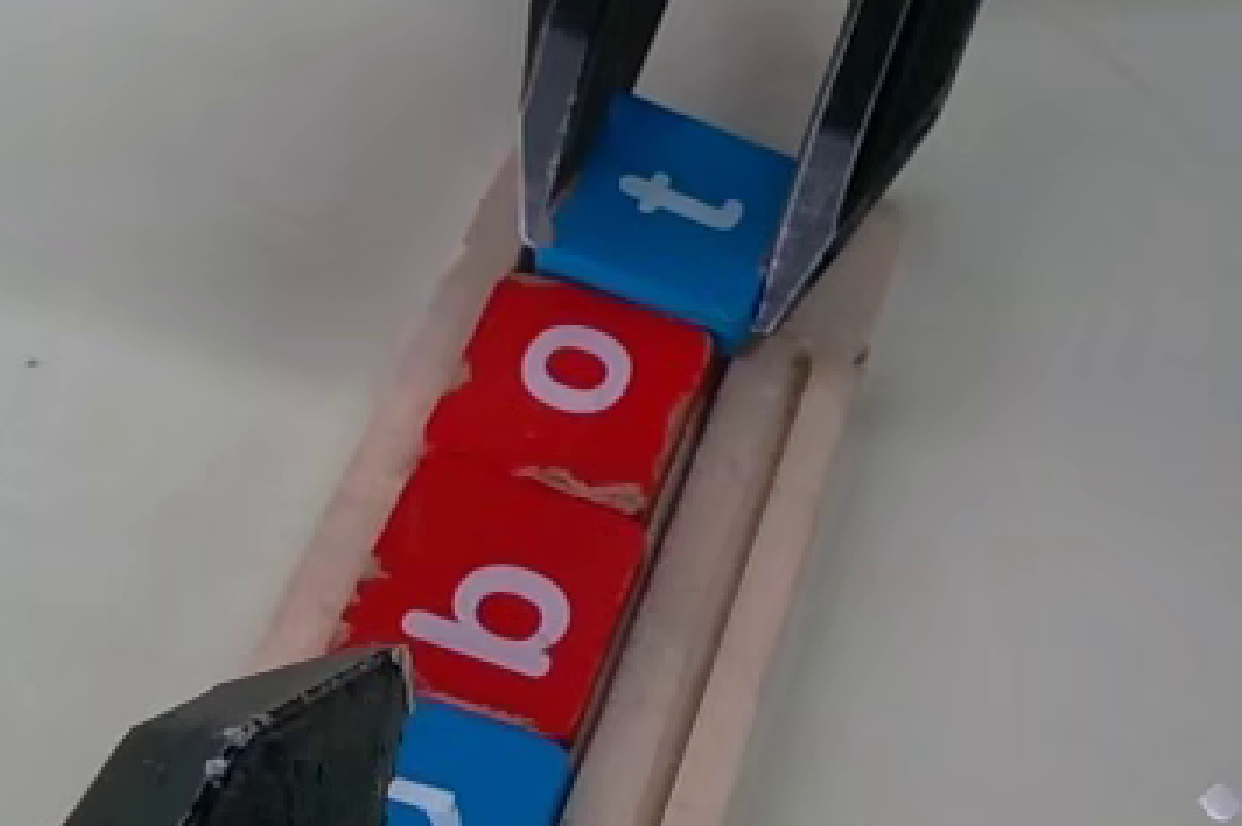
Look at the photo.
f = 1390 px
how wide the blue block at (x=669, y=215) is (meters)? roughly 0.028 meters
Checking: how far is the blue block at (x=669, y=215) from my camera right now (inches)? roughly 7.6 inches
